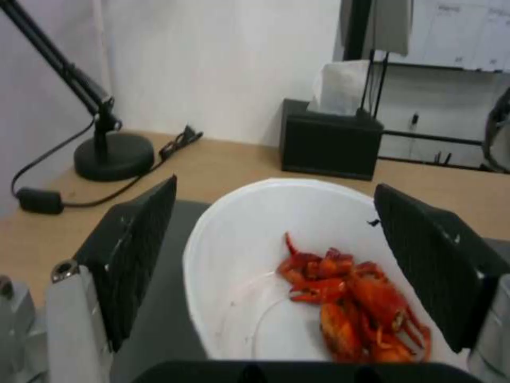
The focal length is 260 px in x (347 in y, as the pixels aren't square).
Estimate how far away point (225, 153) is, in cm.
60.7
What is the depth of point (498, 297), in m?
0.070
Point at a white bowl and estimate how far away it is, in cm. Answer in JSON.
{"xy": [245, 318], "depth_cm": 27.2}
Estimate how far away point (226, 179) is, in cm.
51.3
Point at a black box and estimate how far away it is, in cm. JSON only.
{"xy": [319, 144], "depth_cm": 53.6}
